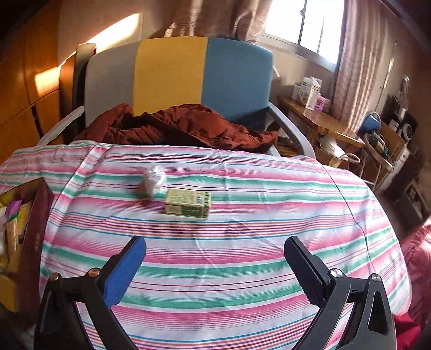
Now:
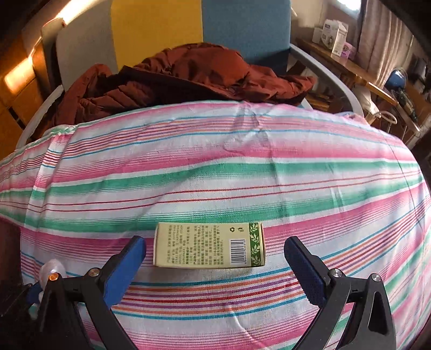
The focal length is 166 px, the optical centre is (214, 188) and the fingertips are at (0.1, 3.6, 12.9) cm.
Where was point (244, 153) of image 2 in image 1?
[210, 172]
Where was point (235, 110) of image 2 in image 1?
[210, 153]
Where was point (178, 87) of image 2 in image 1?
[180, 136]
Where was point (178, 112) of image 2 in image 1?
[179, 150]
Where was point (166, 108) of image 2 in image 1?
[172, 147]
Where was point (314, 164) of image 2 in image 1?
[250, 181]
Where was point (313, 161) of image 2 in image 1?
[249, 179]
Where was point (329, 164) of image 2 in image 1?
[260, 181]
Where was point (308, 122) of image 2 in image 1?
[253, 160]
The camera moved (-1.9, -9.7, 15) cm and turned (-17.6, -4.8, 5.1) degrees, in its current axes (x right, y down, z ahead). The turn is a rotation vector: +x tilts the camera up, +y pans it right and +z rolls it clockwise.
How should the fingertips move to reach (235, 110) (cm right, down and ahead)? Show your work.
In image 1: (210, 153)
Lens distortion: too large to triangulate
Estimated depth ≈ 20.0 cm
Right of the camera ≈ 2.8 cm
Down from the camera ≈ -10.2 cm
Offset = (right, down, depth) - fingertips = (2.8, -10.2, 20.0) - (0.1, 3.6, 12.9) = (2.7, -13.8, 7.1) cm
Between the fingers? no
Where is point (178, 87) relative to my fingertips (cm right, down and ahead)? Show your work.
In image 1: (180, 136)
Lens distortion: too large to triangulate
Estimated depth ≈ 24.1 cm
Right of the camera ≈ -6.2 cm
Down from the camera ≈ -17.4 cm
Offset = (right, down, depth) - fingertips = (-6.2, -17.4, 24.1) - (0.1, 3.6, 12.9) = (-6.3, -21.0, 11.2) cm
Between the fingers? no
